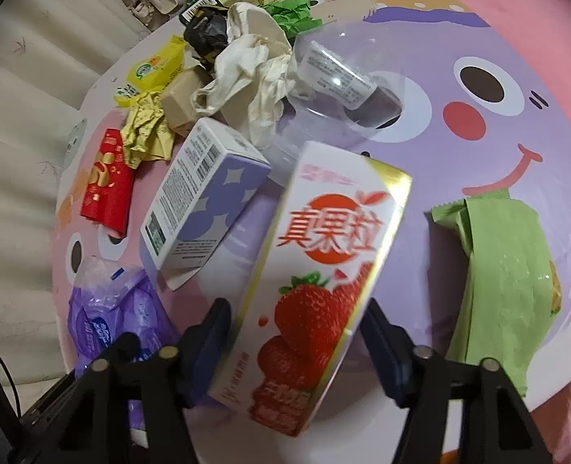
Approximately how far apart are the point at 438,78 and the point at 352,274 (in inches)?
6.43

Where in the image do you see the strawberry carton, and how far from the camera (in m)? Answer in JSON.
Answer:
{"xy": [319, 274], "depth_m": 0.097}

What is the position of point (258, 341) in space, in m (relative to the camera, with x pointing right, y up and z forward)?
(-0.012, -0.047, 0.100)

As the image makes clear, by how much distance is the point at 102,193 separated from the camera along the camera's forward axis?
0.569 feet

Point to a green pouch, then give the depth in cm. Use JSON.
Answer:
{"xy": [502, 279], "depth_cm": 7.4}

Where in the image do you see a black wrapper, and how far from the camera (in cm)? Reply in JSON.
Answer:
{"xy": [208, 37], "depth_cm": 13.3}

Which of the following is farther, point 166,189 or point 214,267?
point 214,267

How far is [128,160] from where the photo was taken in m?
0.179

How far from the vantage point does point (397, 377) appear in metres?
0.065

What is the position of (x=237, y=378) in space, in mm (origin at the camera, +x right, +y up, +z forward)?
(-22, -67, 99)

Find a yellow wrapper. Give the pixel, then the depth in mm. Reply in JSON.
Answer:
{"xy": [155, 66], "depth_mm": 199}

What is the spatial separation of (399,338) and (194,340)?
7.5 cm

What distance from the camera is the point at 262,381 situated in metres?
0.096

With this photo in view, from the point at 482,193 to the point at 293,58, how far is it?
0.136m

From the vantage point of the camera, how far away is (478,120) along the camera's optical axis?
0.121 m

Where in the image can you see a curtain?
(16, 119)

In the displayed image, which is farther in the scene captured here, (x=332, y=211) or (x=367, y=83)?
(x=367, y=83)

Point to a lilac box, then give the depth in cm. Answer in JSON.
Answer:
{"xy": [204, 201], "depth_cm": 11.9}

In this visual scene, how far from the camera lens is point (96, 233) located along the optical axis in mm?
221

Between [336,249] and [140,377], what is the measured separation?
87 mm

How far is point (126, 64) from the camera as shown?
31.3 cm

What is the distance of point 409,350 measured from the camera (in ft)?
0.240

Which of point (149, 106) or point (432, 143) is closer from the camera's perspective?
point (432, 143)
